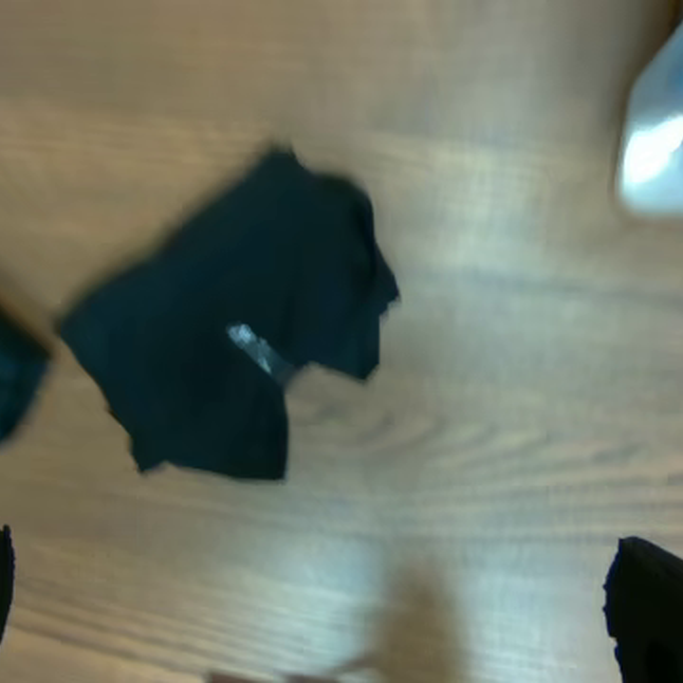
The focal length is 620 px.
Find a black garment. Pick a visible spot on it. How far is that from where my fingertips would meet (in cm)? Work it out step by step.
Where the fingertips would meet: pixel (301, 562), depth ≈ 9.5 cm
Black garment: pixel (258, 296), depth ≈ 37.1 cm
Forward = object depth - fingertip depth = 37.1 - 9.5 = 27.6 cm
Right of the fingertips ≈ -2.8 cm
Down from the fingertips ≈ -6.2 cm
Distance = √(forward² + right² + down²) = √(27.6² + (-2.8)² + (-6.2)²) = 28.4 cm
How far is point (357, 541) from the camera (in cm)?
38.9
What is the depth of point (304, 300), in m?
0.365
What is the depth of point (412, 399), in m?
0.374
